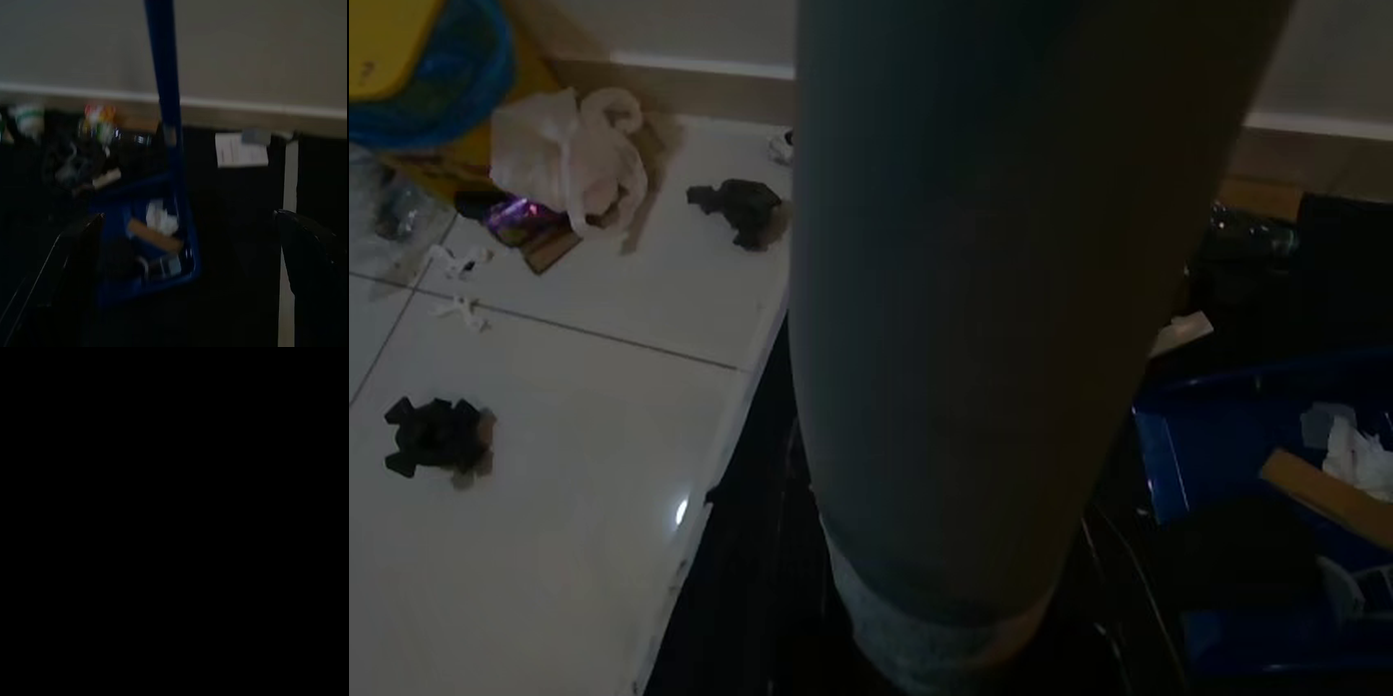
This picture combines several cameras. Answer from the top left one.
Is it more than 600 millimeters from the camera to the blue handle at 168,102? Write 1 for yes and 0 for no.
0

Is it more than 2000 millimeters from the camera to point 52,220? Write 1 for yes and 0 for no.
0

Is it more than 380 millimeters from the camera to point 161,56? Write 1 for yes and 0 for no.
0

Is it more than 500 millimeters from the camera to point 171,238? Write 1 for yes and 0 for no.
1

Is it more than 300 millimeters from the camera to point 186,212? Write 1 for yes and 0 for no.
1

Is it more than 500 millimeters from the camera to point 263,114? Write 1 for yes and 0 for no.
1

